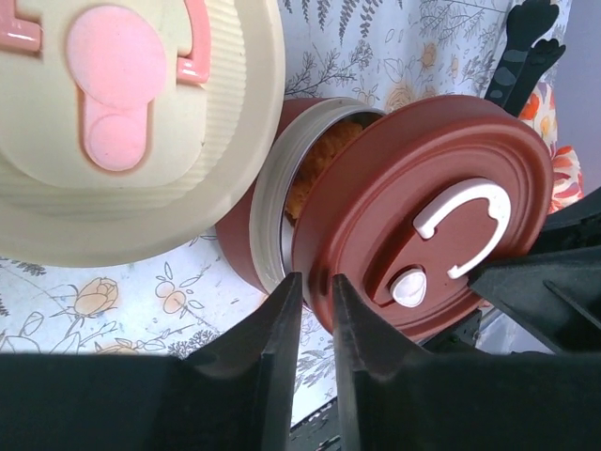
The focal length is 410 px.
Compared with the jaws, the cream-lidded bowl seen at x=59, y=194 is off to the left.
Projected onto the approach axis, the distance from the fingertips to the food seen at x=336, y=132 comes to three inches.
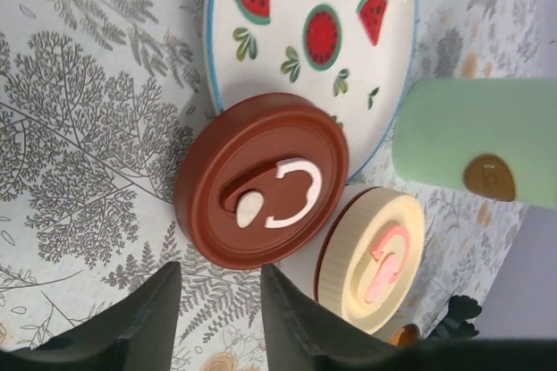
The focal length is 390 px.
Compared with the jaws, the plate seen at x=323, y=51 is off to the right.
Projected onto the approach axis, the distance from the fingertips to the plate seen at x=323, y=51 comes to seven inches.
